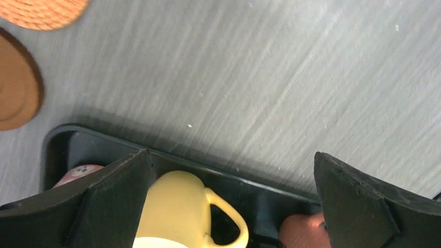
Operator: What's the z-distance of the yellow cup located at [177, 224] from the camera?
Robot: Approx. 23.1 cm.
Operator: Which way to the yellow cup located at [177, 224] from the tool tip, left or right?
Robot: Left.
Operator: Work out how far left or right the pink cup located at [305, 244] is from the claw.
Robot: 7.1 cm right.
